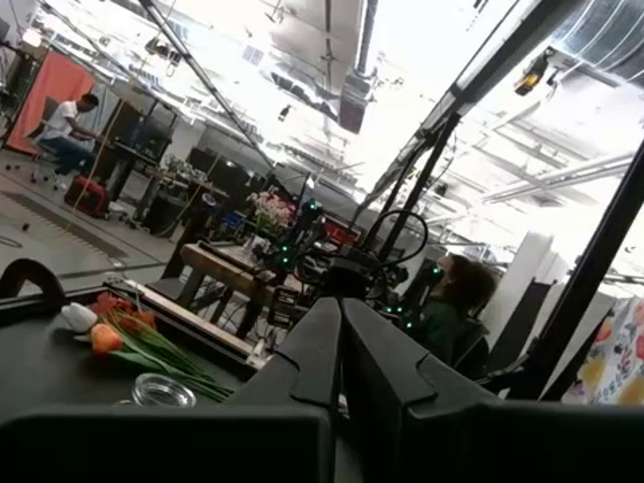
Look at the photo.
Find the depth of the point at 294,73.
5.17 metres.
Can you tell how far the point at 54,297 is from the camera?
0.62 metres.
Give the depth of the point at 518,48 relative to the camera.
2.11 metres.
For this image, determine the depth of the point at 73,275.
3.16 metres.
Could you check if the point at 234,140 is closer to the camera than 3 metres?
No.
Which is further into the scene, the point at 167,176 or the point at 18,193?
The point at 167,176.
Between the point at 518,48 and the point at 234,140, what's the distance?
3.85 metres.
